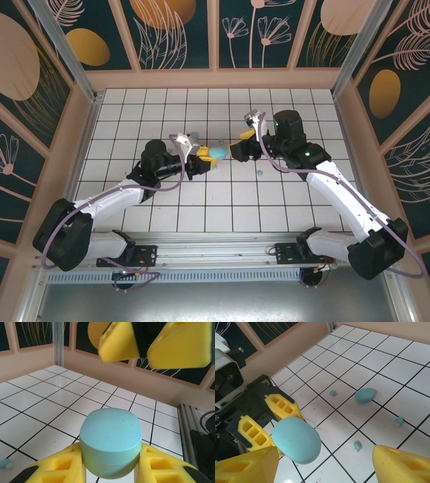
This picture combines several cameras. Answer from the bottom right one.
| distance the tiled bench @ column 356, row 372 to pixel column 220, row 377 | 18 inches |
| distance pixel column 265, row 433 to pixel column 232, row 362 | 3 inches |
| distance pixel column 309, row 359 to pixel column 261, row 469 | 25 inches |
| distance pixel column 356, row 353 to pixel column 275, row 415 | 19 inches |
